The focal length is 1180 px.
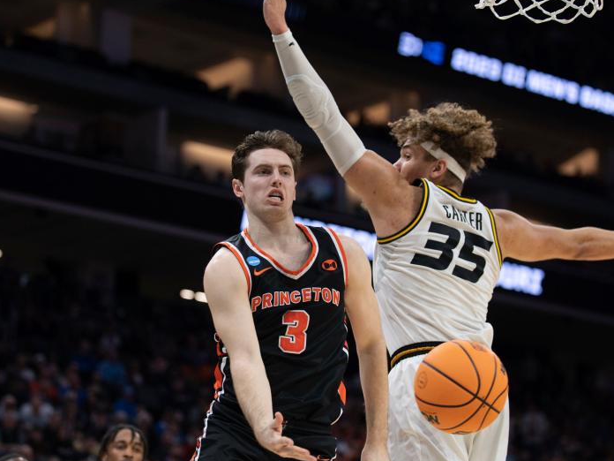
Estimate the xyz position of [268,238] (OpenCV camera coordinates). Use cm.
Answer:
(-17, 4, 515)

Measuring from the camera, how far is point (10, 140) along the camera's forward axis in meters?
23.8

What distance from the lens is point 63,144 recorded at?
88.6 feet

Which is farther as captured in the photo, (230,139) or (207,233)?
(230,139)

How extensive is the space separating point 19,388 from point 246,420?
13882mm

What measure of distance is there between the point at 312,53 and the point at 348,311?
27702 millimetres

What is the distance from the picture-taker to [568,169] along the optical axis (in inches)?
1588

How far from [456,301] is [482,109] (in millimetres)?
30745

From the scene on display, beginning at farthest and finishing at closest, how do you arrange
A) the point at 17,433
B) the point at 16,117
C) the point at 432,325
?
the point at 16,117, the point at 17,433, the point at 432,325

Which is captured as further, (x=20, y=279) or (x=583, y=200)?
(x=583, y=200)

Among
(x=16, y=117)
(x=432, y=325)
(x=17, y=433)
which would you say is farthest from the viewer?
(x=16, y=117)

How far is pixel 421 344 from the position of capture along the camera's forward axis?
18.7 ft

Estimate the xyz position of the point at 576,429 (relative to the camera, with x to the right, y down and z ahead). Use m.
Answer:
(6.77, 4.99, 29.55)

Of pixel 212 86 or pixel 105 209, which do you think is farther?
pixel 212 86

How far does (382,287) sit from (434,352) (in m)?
0.64

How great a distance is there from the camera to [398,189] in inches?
228

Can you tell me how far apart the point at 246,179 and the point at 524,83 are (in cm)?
2996

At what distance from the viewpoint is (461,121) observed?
6.02 meters

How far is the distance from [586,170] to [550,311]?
989 cm

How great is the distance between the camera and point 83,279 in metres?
29.0

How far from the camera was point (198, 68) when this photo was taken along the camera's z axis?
34.3m

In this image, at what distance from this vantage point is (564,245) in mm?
6207

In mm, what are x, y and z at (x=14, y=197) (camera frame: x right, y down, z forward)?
(-5924, -670, 23843)
